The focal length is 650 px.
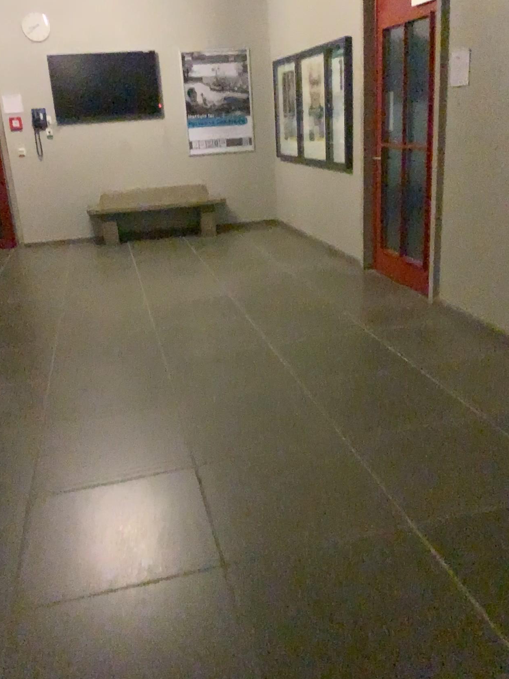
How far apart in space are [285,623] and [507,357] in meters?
2.33

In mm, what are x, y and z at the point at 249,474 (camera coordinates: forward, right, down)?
(2701, -24, 559)

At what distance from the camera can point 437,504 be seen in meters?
2.42

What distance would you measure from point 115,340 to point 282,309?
1.24m

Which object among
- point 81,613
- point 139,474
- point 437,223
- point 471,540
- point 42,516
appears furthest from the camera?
point 437,223

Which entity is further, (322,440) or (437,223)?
(437,223)

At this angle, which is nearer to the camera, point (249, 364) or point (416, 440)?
point (416, 440)

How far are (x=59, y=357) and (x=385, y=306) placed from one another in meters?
2.30

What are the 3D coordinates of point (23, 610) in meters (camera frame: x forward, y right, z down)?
(2.03, -0.72, 0.84)

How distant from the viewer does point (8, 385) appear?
3780 mm

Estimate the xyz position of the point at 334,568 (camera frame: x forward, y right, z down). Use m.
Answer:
(2.12, 0.26, 0.75)

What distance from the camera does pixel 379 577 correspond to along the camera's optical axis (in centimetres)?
207

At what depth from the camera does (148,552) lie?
7.43 feet

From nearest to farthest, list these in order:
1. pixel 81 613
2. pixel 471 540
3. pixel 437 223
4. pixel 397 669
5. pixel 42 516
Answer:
pixel 397 669 < pixel 81 613 < pixel 471 540 < pixel 42 516 < pixel 437 223

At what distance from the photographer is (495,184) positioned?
12.6 ft

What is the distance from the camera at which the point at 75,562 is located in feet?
7.35

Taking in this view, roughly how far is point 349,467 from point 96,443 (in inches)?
46.9

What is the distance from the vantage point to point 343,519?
7.76ft

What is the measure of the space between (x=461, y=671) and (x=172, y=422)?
184 centimetres

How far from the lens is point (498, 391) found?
10.8 ft

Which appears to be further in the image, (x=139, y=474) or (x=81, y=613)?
(x=139, y=474)

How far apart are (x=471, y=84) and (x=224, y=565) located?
329cm

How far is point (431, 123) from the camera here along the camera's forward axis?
449 centimetres
